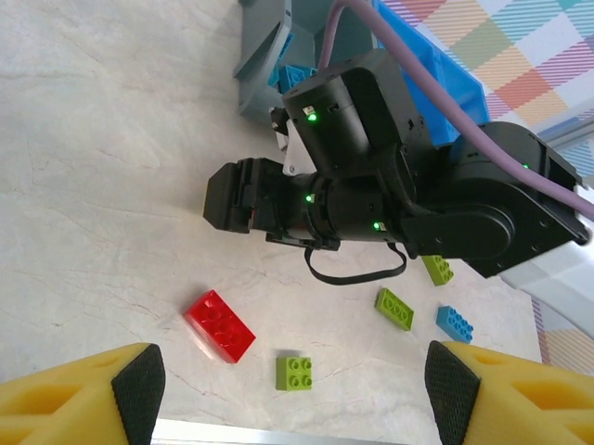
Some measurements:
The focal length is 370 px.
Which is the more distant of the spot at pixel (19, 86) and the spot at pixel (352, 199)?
Looks like the spot at pixel (19, 86).

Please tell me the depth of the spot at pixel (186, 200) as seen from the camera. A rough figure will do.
The camera is 37 centimeters from the spot at pixel (186, 200).

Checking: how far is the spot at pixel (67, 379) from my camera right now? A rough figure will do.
7 centimeters, roughly.

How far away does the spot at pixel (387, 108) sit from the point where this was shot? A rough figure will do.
Around 20 centimeters.

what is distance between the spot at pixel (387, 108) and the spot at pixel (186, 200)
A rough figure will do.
Somewhere around 24 centimeters.

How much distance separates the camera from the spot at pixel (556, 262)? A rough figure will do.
Looks like 19 centimeters.

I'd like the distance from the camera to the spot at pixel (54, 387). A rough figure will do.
Roughly 7 centimeters from the viewpoint.

